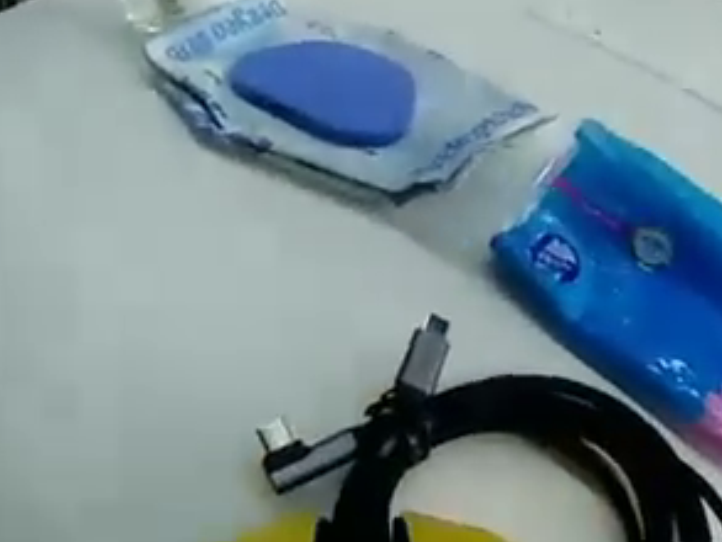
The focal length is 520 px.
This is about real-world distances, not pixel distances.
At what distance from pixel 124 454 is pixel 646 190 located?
18.9 cm

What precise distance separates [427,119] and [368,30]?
9.6cm

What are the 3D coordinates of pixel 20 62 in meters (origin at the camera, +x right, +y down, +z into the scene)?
(-0.264, -0.166, 0.320)

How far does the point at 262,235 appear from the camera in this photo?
0.191 m

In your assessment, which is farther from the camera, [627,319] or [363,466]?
[627,319]

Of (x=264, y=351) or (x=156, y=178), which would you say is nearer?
(x=264, y=351)

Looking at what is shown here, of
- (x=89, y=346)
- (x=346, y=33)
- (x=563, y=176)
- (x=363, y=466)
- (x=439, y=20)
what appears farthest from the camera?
(x=439, y=20)

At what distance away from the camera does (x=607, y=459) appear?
5.25 inches

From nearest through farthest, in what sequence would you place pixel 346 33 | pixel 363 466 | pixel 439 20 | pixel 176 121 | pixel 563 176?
pixel 363 466 < pixel 563 176 < pixel 176 121 < pixel 346 33 < pixel 439 20

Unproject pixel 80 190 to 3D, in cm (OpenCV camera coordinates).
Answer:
(-12.6, -3.7, 20.9)

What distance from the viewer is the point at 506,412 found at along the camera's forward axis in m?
0.137

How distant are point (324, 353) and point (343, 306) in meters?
0.020

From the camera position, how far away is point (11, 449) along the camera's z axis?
0.126 meters

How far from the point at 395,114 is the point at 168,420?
0.164 meters

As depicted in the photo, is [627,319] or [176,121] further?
[176,121]

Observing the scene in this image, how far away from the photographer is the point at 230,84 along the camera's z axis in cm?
25.6

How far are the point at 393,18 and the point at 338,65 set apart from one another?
4.95 inches

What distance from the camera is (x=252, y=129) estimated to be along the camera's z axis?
0.228m

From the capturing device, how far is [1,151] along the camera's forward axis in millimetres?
234

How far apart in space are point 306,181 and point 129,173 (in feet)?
0.270

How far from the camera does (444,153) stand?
19.9 cm

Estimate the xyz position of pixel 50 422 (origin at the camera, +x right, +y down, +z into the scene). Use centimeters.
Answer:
(-9.5, 4.5, 13.4)

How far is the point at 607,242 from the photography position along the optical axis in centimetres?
17.5
